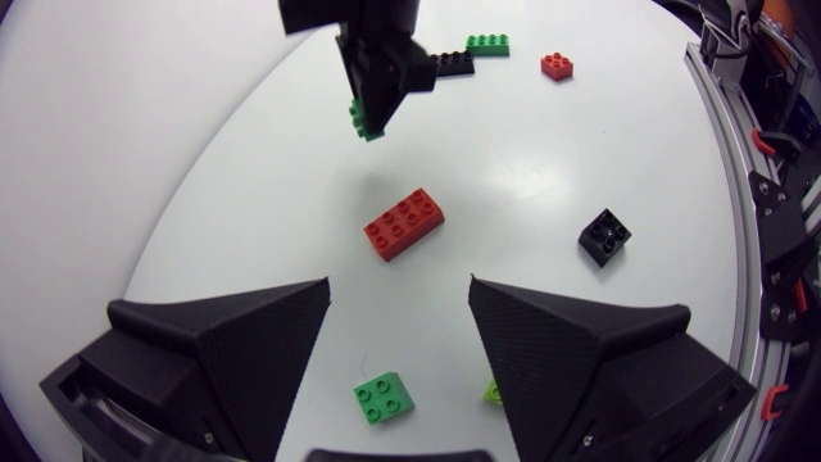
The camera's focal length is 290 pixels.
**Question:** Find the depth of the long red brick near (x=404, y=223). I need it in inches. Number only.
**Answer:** 9.6

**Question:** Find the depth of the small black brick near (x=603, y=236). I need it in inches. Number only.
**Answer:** 7.0

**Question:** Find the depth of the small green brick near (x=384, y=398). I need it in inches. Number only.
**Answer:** 6.8

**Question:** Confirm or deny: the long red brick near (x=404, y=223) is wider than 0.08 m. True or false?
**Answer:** false

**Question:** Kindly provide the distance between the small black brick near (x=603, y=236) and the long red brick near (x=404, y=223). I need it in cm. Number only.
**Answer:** 16.2

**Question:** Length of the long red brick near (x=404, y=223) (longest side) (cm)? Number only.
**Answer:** 6.2

